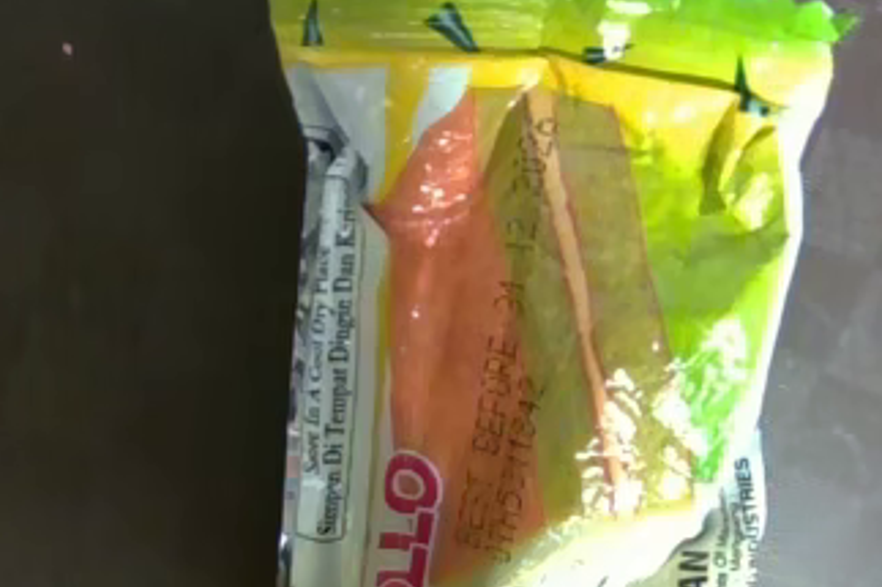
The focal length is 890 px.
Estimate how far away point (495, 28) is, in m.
0.077
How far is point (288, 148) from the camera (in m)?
0.097
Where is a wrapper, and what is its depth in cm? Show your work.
Pixel: (563, 94)
Endpoints: (293, 380), (763, 380)
Apparent span = 763 - 293 = 470 px
True span ≈ 4.3 cm
Distance = focal length × true span / apparent span = 890 × 4.3 / 470 = 8.1 cm
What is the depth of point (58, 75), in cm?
9.5
